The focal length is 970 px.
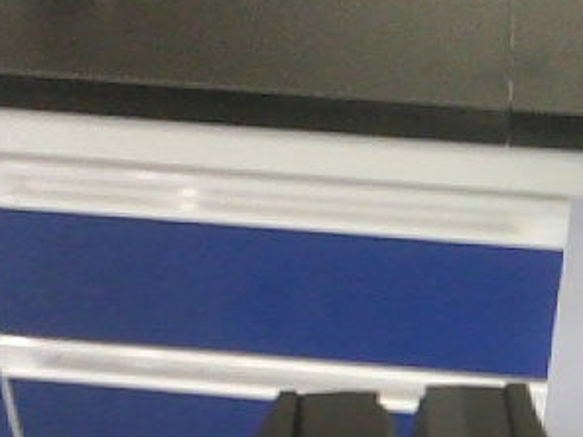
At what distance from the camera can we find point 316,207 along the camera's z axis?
2.003 feet

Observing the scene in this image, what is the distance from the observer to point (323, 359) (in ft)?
2.21

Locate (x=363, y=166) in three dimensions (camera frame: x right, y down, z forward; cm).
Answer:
(4.3, -3.1, 57.5)

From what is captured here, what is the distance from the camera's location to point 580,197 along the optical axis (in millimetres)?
563

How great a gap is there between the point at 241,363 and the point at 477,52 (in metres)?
0.27

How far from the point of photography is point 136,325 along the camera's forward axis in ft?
2.26

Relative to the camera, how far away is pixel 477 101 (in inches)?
21.15

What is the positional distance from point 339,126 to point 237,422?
10.39 inches

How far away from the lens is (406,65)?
577 millimetres

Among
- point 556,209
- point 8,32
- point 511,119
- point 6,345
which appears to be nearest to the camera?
point 511,119

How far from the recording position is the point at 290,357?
0.68 metres

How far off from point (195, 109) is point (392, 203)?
13.2cm

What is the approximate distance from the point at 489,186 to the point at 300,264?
0.461 feet

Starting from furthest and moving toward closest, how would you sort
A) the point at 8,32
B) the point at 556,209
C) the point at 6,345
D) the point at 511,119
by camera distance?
the point at 6,345 > the point at 8,32 > the point at 556,209 > the point at 511,119

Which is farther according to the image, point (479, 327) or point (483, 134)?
point (479, 327)

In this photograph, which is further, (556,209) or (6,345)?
(6,345)

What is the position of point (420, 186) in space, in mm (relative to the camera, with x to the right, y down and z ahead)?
(78, -20, 585)

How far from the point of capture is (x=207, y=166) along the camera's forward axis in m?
0.60

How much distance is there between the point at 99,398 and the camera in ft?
2.39

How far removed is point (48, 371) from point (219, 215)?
7.71 inches

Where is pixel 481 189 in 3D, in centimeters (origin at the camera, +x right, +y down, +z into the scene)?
(11.3, -1.7, 57.0)

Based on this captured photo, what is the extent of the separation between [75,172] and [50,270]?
8.3cm

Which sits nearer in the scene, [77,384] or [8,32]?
[8,32]
